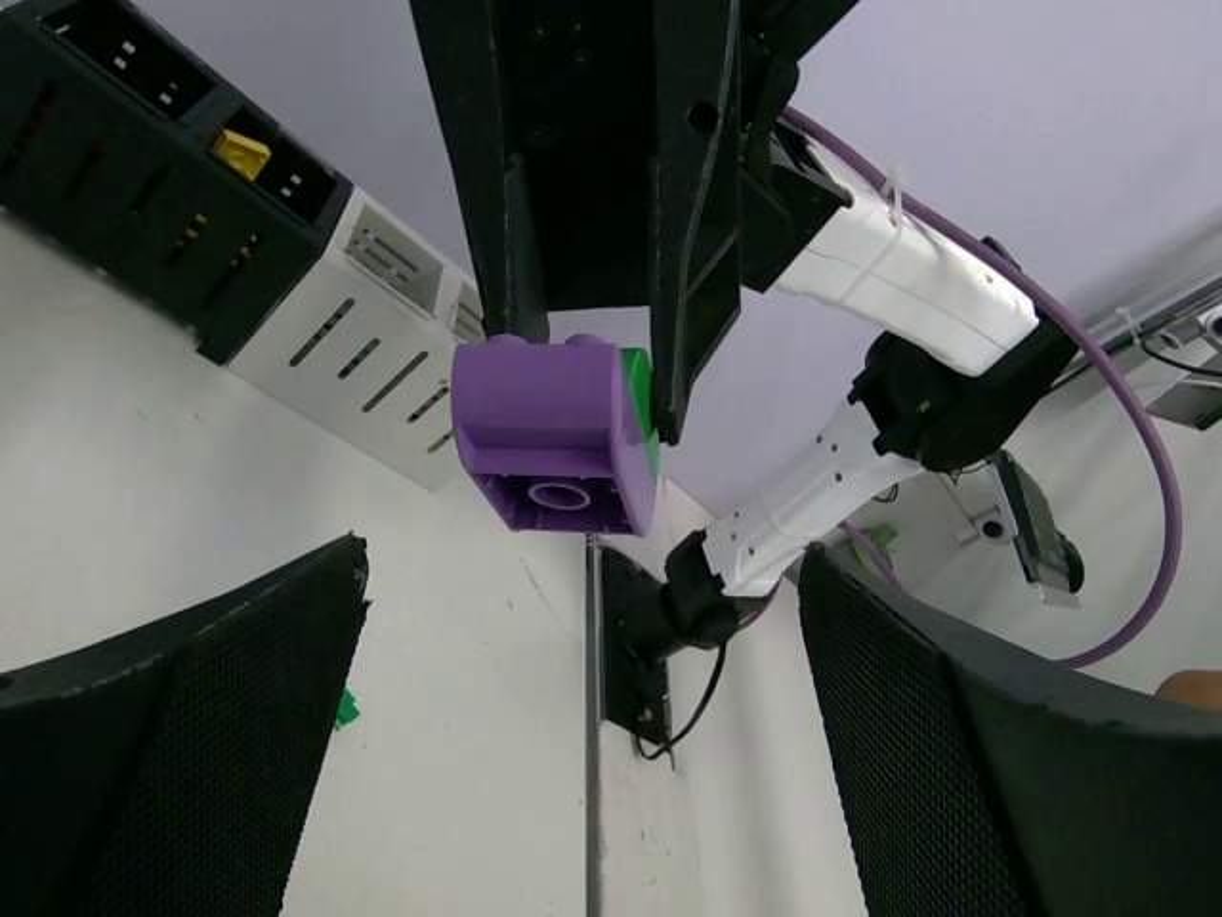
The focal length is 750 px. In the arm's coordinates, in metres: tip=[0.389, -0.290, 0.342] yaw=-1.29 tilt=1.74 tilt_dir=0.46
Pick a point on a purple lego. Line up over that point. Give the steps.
Purple lego: pixel (548, 438)
Spot straight below the gripper: below the picture
Offset right in the picture ≈ -0.020 m
Offset up in the picture ≈ 0.005 m
Picture right, in the arm's axes = (cos(yaw), sin(yaw)) = (cos(-1.29), sin(-1.29)) = (0.277, -0.961)
Picture up, in the arm's axes = (-sin(yaw), cos(yaw)) = (0.961, 0.277)
Move = offset right × picture right + offset up × picture up = -0.020 × (0.277, -0.961) + 0.005 × (0.961, 0.277) = (-0.001, 0.021) m
New position = tip + move = (0.389, -0.290) + (-0.001, 0.021) = (0.388, -0.269) m
Length of the move = √((-0.001)² + 0.021²) = 0.021 m
Lined up to begin with (within 0.02 m)? 0.021 ≥ 0.02, so no
